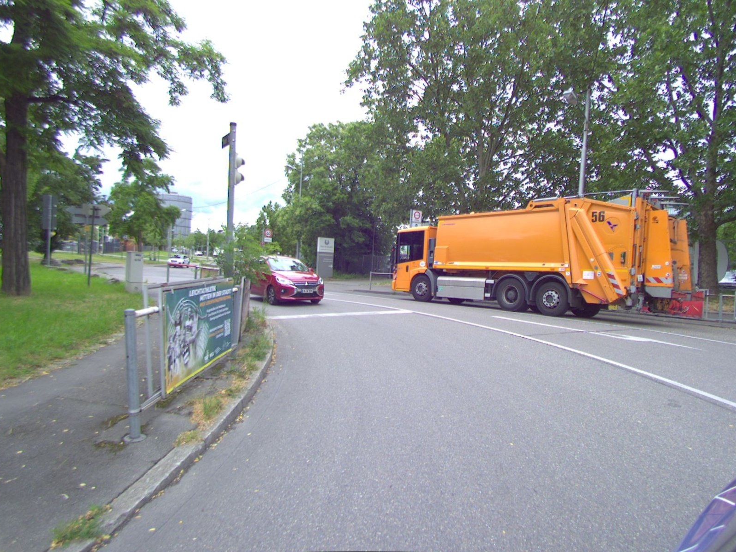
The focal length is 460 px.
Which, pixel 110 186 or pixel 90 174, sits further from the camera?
pixel 110 186

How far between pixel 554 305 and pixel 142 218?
5319cm

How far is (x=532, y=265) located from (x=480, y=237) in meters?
2.13

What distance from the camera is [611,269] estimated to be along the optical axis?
12060 mm

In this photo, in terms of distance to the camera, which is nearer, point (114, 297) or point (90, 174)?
point (114, 297)

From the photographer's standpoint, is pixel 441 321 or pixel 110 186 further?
pixel 110 186

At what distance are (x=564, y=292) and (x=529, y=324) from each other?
132 inches

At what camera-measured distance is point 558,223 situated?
532 inches

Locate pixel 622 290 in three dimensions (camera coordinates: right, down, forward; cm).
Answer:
(662, 36, 1194)

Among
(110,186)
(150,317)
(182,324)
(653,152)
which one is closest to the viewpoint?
(150,317)

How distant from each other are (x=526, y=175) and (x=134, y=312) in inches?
1054

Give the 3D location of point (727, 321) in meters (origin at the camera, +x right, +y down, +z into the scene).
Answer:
(11.12, 1.35, 14.25)

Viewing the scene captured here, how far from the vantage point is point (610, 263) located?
40.2 feet

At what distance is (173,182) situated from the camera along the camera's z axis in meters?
59.4

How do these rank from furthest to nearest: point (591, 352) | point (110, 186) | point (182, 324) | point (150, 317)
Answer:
point (110, 186), point (591, 352), point (182, 324), point (150, 317)

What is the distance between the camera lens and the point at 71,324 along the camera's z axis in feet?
22.1

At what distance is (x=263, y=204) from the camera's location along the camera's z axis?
4979cm

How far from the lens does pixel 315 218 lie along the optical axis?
35030mm

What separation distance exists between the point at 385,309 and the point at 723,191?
16.7 m

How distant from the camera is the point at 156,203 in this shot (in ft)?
188

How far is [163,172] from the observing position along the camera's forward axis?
58436 mm

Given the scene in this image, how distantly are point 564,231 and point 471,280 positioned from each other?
3465 millimetres

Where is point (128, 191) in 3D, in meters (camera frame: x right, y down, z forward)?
(-29.14, -9.88, 55.23)
